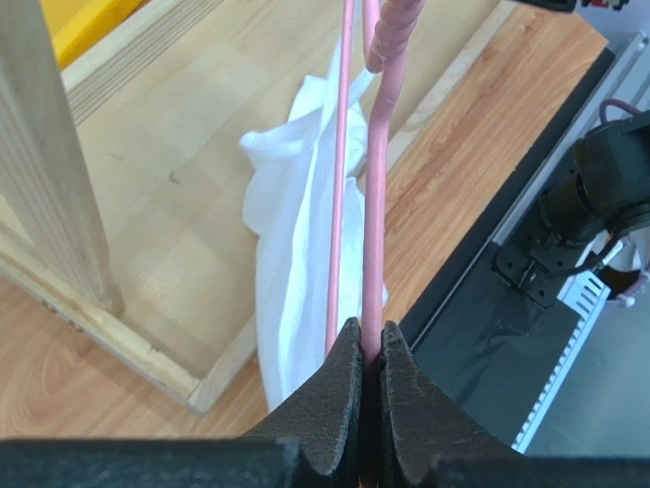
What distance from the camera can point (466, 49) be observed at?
1.845 ft

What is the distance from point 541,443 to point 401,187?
0.26 meters

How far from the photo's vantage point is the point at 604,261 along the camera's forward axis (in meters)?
0.57

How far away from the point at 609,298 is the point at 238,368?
376 mm

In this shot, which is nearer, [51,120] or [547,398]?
[51,120]

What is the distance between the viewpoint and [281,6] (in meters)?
0.57

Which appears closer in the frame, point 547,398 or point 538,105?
point 547,398

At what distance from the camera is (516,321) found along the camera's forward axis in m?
0.52

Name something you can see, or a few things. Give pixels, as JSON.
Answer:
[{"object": "hanger", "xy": [375, 202]}]

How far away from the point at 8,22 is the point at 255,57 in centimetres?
41.8

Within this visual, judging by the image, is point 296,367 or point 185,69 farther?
point 185,69

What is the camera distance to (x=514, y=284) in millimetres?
531

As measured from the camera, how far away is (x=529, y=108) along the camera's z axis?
622 mm

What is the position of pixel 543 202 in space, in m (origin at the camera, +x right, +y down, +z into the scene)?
(0.214, -0.041, 0.553)

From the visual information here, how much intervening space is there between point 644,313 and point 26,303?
55.3 centimetres

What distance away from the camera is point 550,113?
0.63m

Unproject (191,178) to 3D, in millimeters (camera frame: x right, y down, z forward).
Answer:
(-109, -53, 493)

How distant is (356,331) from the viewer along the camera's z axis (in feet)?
0.43
